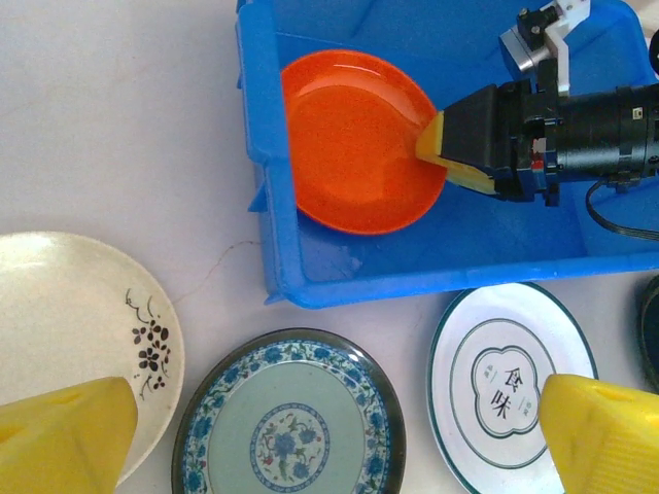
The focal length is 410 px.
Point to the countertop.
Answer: [124, 124]
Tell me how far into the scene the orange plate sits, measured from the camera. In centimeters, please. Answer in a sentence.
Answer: It's about 32.2 cm away.
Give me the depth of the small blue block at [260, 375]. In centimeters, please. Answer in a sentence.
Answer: I don't see the small blue block anywhere in the frame.
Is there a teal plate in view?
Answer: yep
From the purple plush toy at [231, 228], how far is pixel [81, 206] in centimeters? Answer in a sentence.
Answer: The camera can't see the purple plush toy from here.
